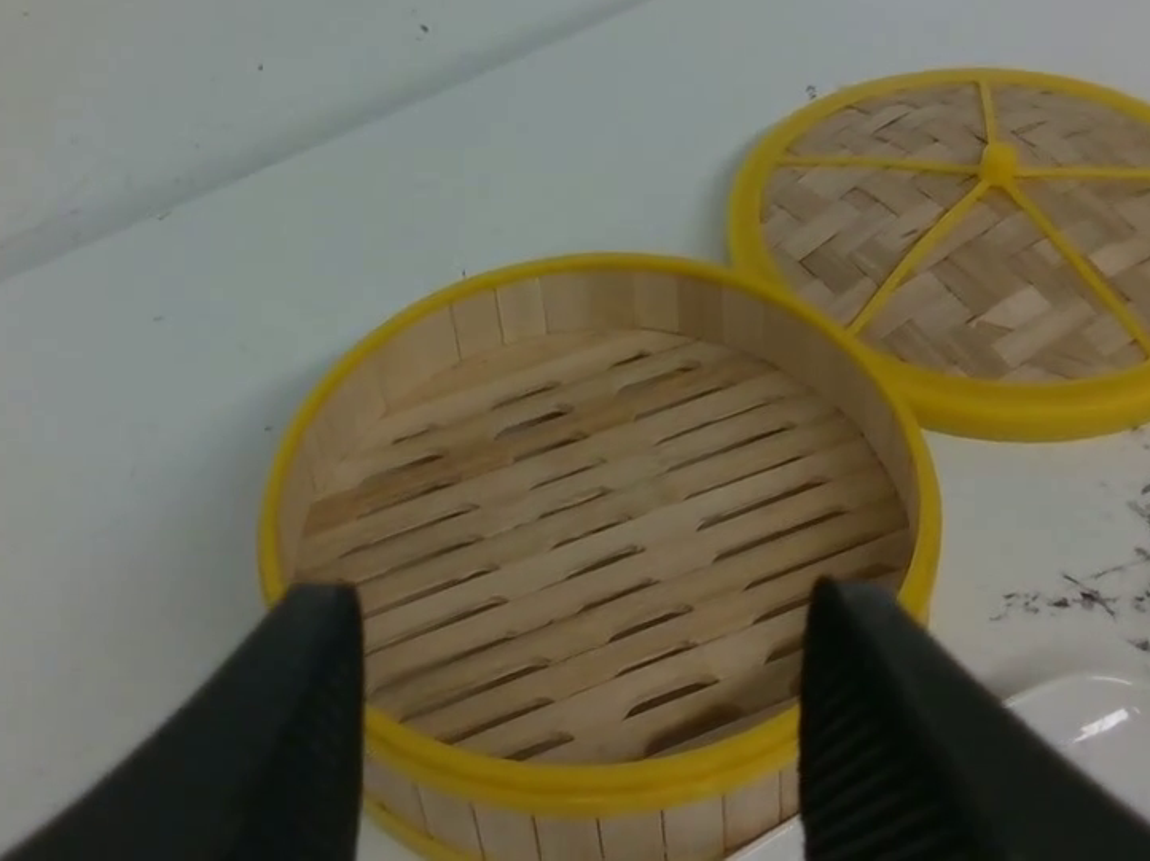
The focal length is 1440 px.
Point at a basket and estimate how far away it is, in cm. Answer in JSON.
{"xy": [604, 449], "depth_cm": 53.7}
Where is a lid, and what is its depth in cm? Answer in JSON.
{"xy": [1007, 222], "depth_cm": 59.1}
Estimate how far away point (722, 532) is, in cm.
50.5
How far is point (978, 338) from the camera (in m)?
0.565
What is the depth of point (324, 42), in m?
0.711
